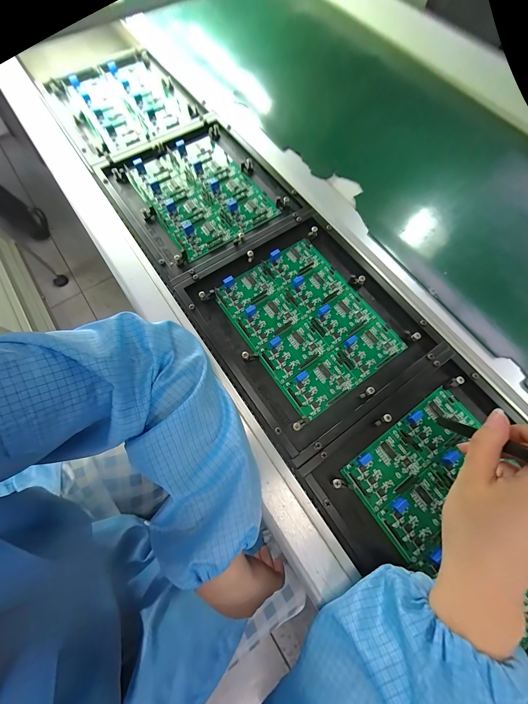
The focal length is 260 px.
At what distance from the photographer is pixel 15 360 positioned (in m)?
0.167

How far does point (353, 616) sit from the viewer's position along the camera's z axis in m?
0.199

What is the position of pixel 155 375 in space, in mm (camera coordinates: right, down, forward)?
(-89, 19, 212)

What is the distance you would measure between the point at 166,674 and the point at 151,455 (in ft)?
1.214

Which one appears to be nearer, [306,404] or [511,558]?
[511,558]

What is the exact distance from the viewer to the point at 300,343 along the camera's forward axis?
31.4 centimetres

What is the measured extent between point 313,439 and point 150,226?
1.159ft

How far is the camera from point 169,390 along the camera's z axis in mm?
223

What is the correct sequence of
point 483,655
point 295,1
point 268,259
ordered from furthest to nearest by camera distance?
point 295,1
point 268,259
point 483,655

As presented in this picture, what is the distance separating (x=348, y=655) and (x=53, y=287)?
4.573ft

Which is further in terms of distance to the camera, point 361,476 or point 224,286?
point 224,286

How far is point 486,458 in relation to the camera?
189 millimetres

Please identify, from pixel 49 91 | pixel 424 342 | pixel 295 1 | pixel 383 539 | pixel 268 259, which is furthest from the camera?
pixel 295 1

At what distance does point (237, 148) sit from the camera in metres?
0.420

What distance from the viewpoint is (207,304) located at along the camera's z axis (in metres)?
0.324

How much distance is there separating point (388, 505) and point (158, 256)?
1.277ft

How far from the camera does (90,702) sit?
19.2 cm

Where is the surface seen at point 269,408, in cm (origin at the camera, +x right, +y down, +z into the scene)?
(0.7, 6.4, 29.0)

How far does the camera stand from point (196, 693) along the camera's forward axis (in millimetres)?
346

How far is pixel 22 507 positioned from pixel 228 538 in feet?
0.563

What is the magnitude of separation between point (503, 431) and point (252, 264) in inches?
11.80

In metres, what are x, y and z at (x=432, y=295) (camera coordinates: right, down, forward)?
(0.210, -0.071, 0.322)

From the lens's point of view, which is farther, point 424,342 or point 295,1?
point 295,1
